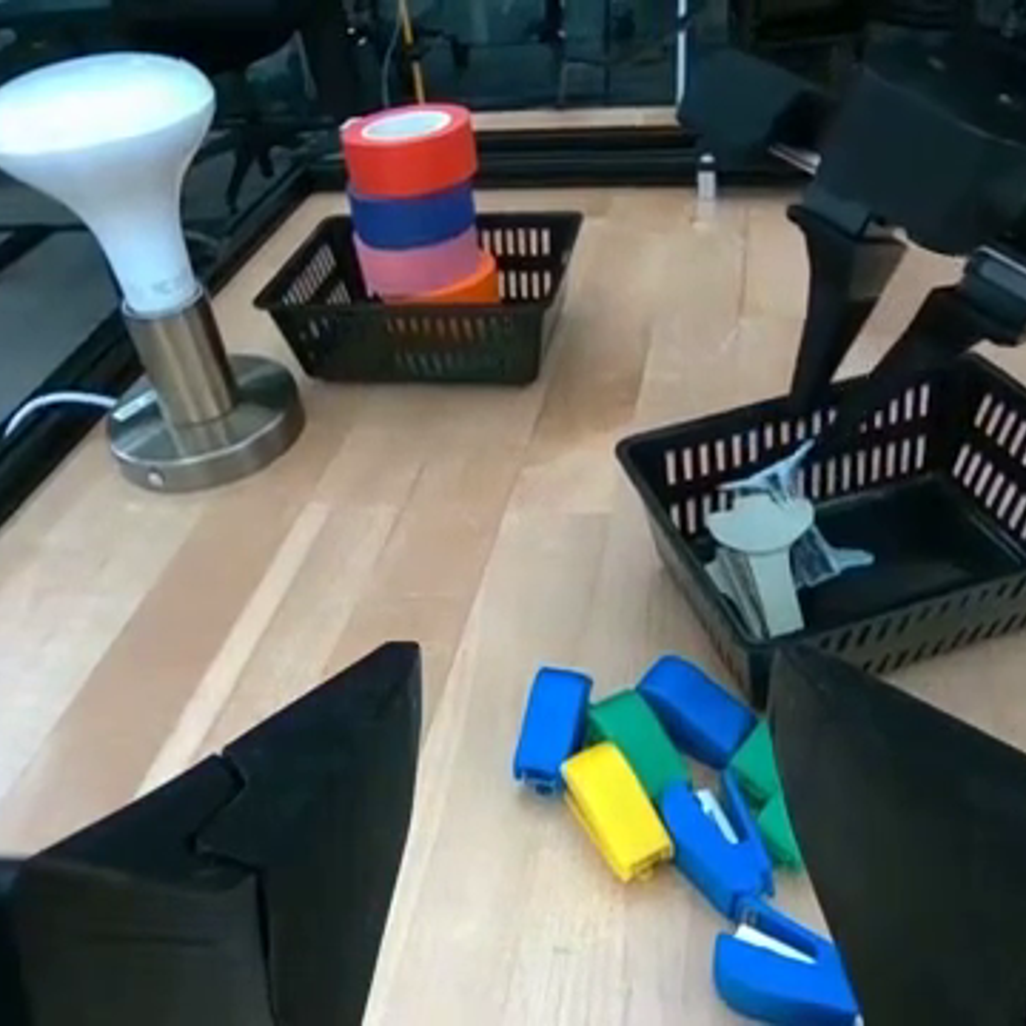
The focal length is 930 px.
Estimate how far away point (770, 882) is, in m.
0.268
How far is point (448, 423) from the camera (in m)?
0.475
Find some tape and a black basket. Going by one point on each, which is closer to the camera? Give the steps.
Tape: pixel (406, 143), depth ≈ 42.8 cm
Black basket: pixel (363, 340), depth ≈ 48.4 cm
Comparison: 42.8 < 48.4
Closer to the camera: tape
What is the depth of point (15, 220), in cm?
343.2
